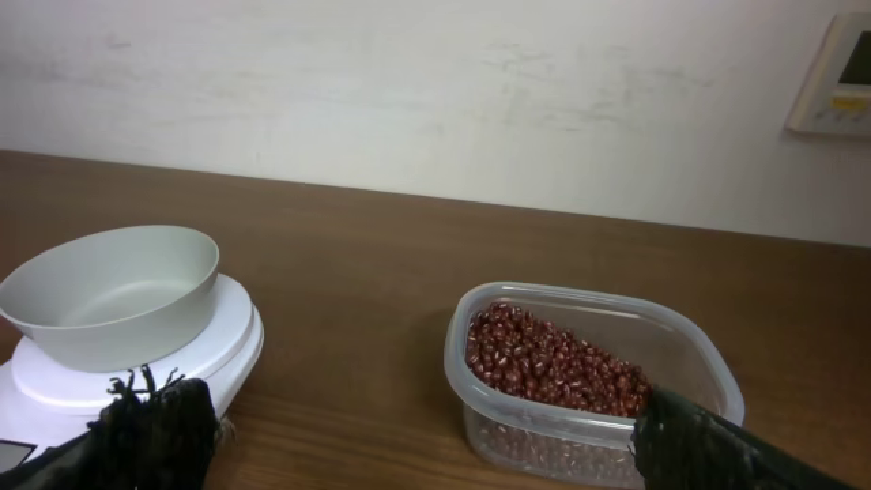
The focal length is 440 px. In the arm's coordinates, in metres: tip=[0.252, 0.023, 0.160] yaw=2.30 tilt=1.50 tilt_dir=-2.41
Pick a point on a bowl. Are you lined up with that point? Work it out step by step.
Bowl: pixel (106, 298)
Where the gripper would land, going straight down: below the image
Gap right in the image ≈ -0.236 m
Gap up in the image ≈ 0.195 m
Image right, in the arm's axes = (cos(yaw), sin(yaw)) = (cos(2.30), sin(2.30)) = (-0.666, 0.746)
Image up, in the arm's axes = (-sin(yaw), cos(yaw)) = (-0.746, -0.666)
Move = gap right × image right + gap up × image up = -0.236 × (-0.666, 0.746) + 0.195 × (-0.746, -0.666) = (0.012, -0.306) m
New position = tip + move = (0.252, 0.023) + (0.012, -0.306) = (0.264, -0.283) m
Distance to move = √(0.012² + (-0.306)²) = 0.306 m
Lined up (within 0.02 m)? 0.306 ≥ 0.02, so no
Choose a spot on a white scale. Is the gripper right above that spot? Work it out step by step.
White scale: pixel (56, 396)
Where the gripper would land, going straight down: below the image
Gap right in the image ≈ -0.212 m
Gap up in the image ≈ 0.111 m
Image right, in the arm's axes = (cos(yaw), sin(yaw)) = (cos(2.30), sin(2.30)) = (-0.666, 0.746)
Image up, in the arm's axes = (-sin(yaw), cos(yaw)) = (-0.746, -0.666)
Move = gap right × image right + gap up × image up = -0.212 × (-0.666, 0.746) + 0.111 × (-0.746, -0.666) = (0.058, -0.232) m
New position = tip + move = (0.252, 0.023) + (0.058, -0.232) = (0.310, -0.209) m
Distance to move = √(0.058² + (-0.232)²) = 0.239 m
Lined up (within 0.02 m)? 0.239 ≥ 0.02, so no
